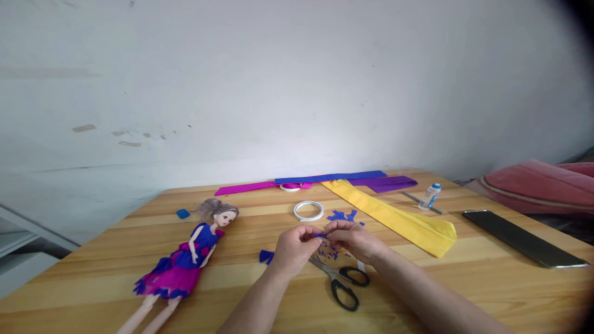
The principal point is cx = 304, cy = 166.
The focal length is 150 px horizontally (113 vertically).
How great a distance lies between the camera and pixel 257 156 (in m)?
0.624

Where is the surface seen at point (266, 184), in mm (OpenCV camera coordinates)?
(-162, 102, 620)

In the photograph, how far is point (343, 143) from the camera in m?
0.638

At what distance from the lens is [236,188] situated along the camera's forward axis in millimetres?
615

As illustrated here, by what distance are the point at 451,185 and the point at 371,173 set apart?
0.974ft

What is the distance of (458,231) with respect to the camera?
1.207ft

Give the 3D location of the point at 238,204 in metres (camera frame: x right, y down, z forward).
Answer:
(-0.240, 0.181, 0.522)

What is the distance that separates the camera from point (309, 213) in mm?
450

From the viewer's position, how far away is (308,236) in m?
0.314

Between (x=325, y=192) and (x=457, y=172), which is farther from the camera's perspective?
(x=457, y=172)

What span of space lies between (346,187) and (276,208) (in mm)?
285

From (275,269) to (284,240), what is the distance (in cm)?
5.1

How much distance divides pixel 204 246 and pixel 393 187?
0.628m

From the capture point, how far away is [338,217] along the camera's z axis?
1.434 feet

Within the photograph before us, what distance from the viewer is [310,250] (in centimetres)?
25.6

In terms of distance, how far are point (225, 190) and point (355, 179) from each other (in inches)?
22.05

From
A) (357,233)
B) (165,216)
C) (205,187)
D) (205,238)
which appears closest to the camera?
(357,233)

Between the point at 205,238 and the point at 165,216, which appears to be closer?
the point at 205,238

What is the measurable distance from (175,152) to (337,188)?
66.2cm

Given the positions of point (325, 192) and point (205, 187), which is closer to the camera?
point (325, 192)

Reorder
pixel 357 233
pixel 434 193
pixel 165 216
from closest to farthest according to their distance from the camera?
pixel 357 233 < pixel 434 193 < pixel 165 216

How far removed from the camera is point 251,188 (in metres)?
0.609

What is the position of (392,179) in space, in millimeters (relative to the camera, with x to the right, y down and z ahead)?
(369, 75, 615)
